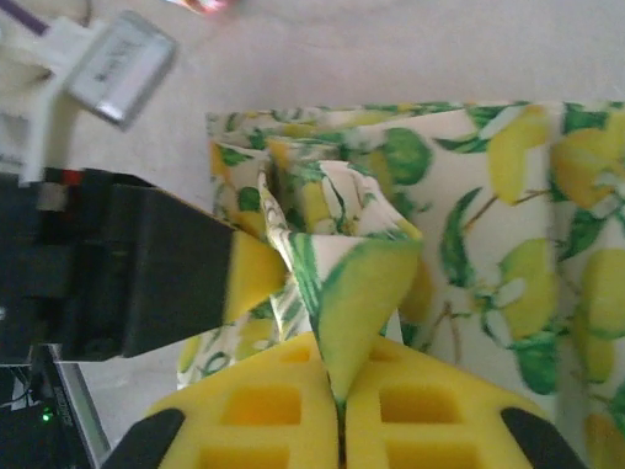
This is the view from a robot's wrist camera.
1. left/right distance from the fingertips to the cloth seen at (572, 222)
It comes to 6.5 cm right.
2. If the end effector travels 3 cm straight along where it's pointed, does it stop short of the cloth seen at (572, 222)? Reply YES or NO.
YES
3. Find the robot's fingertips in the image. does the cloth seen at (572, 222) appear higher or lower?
The cloth seen at (572, 222) is higher in the image.
